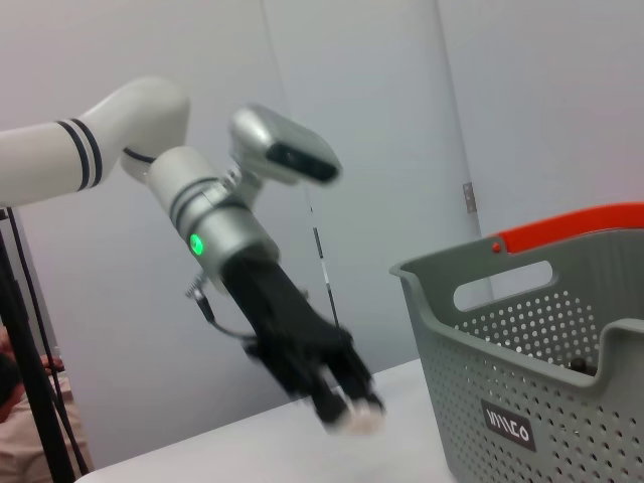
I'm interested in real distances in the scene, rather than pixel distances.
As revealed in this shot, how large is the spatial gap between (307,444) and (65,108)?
57.9cm

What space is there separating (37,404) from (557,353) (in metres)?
0.95

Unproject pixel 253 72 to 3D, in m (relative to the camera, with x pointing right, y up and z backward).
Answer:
(-0.111, 0.253, -0.907)

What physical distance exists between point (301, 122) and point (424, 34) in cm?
22.6

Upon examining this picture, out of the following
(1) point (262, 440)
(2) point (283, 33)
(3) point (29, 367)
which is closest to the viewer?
(1) point (262, 440)

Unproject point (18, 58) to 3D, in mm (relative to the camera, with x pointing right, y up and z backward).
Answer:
(-436, 260, -867)

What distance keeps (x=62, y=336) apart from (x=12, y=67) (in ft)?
1.29

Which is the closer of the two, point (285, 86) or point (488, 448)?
point (488, 448)

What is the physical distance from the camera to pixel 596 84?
2.147ft

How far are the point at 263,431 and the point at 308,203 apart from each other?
0.34 m

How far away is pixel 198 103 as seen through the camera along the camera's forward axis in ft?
2.96

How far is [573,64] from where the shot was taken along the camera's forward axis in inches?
26.83

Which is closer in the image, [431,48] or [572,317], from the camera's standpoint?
[572,317]

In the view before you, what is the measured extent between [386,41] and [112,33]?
0.40 m

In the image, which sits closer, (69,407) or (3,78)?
(3,78)

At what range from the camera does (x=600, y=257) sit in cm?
60.7

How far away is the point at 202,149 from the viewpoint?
91.0cm

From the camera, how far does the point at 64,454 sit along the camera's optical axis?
3.835ft

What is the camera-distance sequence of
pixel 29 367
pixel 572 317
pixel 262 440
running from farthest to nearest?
pixel 29 367
pixel 262 440
pixel 572 317

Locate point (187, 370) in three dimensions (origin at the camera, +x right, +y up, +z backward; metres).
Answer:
(-0.215, -0.196, -0.938)

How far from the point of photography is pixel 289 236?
937 mm

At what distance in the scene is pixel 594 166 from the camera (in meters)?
0.68

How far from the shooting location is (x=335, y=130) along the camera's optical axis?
928 mm
